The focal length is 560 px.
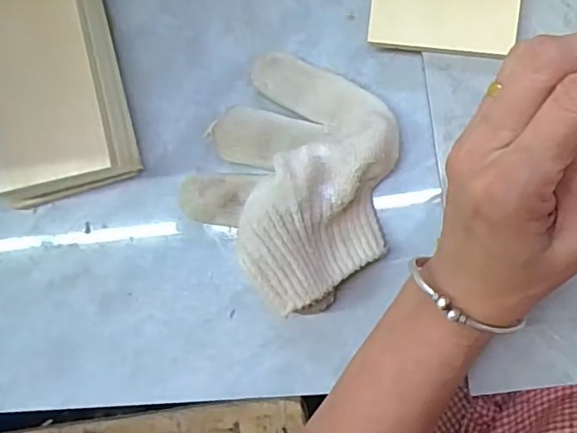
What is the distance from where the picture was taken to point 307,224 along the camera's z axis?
28.0 centimetres

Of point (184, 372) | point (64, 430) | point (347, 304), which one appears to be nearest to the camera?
point (347, 304)

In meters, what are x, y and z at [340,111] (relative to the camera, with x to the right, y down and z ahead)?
(0.029, -0.055, 0.300)

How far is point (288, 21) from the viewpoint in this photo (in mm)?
315

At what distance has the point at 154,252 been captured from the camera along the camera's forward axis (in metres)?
0.339

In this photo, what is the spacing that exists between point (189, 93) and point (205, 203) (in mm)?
64

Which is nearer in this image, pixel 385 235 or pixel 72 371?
pixel 385 235

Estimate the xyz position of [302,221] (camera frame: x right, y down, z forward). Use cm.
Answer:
(0.8, 0.3, 27.8)

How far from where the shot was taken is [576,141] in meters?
0.176

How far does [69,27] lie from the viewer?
30.9cm

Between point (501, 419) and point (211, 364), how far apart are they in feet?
0.565

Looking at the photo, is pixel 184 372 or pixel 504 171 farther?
pixel 184 372

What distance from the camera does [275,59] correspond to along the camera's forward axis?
1.013ft

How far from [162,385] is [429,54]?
0.233 metres

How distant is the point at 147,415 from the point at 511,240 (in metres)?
0.520

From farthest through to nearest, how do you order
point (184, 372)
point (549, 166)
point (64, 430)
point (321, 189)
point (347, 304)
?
point (64, 430) > point (184, 372) > point (347, 304) > point (321, 189) > point (549, 166)

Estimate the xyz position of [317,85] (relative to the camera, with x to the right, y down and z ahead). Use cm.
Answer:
(1.7, -6.9, 30.5)

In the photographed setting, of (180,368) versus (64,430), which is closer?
(180,368)

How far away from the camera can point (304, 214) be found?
277mm

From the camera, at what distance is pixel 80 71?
1.016ft

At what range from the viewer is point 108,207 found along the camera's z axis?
13.71 inches

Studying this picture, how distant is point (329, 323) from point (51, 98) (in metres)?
0.184

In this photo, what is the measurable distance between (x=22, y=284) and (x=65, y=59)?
135 millimetres
